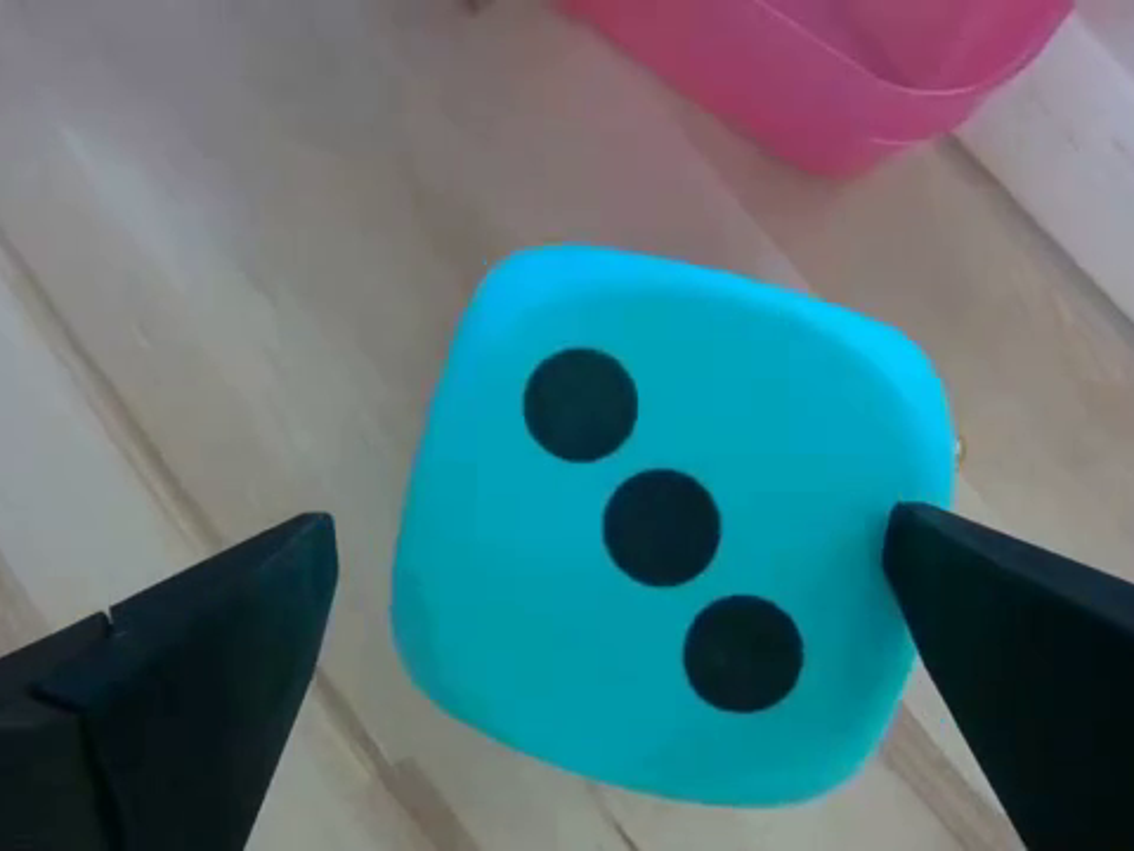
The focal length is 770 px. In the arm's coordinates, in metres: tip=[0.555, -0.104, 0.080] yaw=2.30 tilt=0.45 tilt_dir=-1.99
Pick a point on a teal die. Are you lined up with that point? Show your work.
Teal die: pixel (691, 424)
Where the gripper would land: (634, 545)
Gap right in the picture ~ 0.008 m
Gap up in the picture ~ 0.018 m
Picture right, in the arm's axes = (cos(yaw), sin(yaw)) = (cos(2.30), sin(2.30)) = (-0.666, 0.746)
Picture up, in the arm's axes = (-sin(yaw), cos(yaw)) = (-0.746, -0.666)
Move = gap right * picture right + gap up * picture up = 0.008 * (-0.666, 0.746) + 0.018 * (-0.746, -0.666) = (-0.019, -0.006) m
New position = tip + move = (0.555, -0.104) + (-0.019, -0.006) = (0.536, -0.110) m
Length of the move = sqrt((-0.019)**2 + (-0.006)**2) = 0.01992 m
Lined up (within 0.02 m)? 0.01992 < 0.02, so yes
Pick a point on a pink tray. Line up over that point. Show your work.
Pink tray: pixel (842, 79)
Where the gripper would land: (634, 545)
Gap right in the picture ~ 0.033 m
Gap up in the picture ~ 0.076 m
Picture right, in the arm's axes = (cos(yaw), sin(yaw)) = (cos(2.30), sin(2.30)) = (-0.666, 0.746)
Picture up, in the arm's axes = (-sin(yaw), cos(yaw)) = (-0.746, -0.666)
Move = gap right * picture right + gap up * picture up = 0.033 * (-0.666, 0.746) + 0.076 * (-0.746, -0.666) = (-0.079, -0.026) m
New position = tip + move = (0.555, -0.104) + (-0.079, -0.026) = (0.476, -0.130) m
Length of the move = sqrt((-0.079)**2 + (-0.026)**2) = 0.083 m
Already lined up (within 0.02 m)? 0.083 >= 0.02, so no
